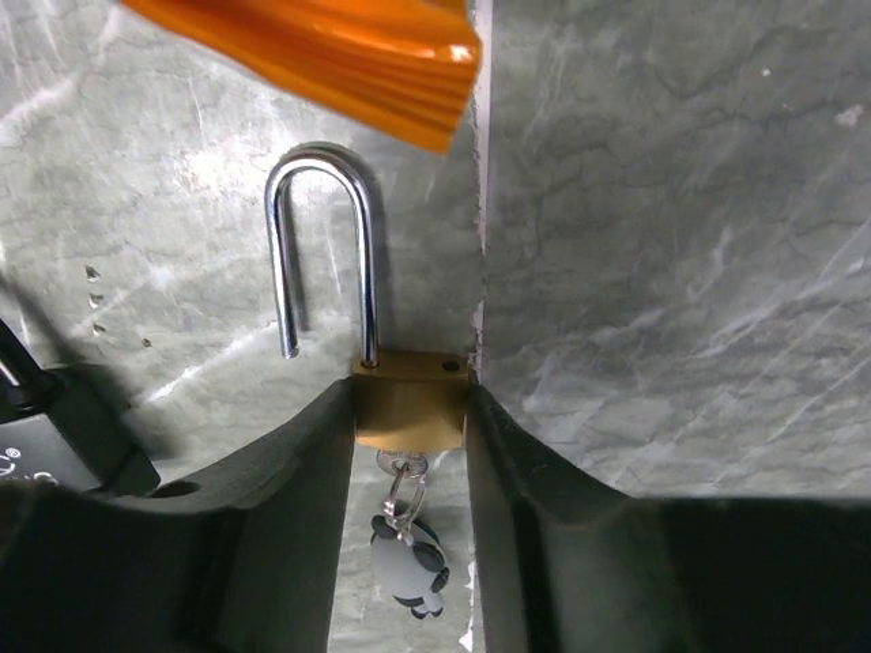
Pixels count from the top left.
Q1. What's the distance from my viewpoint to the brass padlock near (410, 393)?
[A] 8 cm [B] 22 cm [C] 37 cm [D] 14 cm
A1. D

